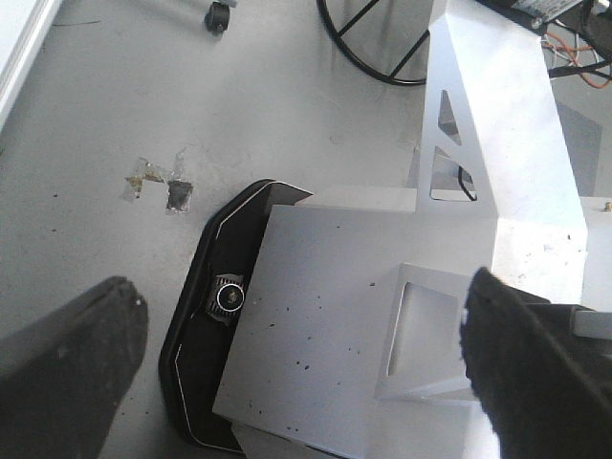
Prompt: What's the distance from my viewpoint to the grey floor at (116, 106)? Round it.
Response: 0.95 m

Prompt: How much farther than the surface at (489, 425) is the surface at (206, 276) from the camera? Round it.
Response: 0.48 m

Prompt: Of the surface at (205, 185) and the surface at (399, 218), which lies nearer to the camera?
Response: the surface at (399, 218)

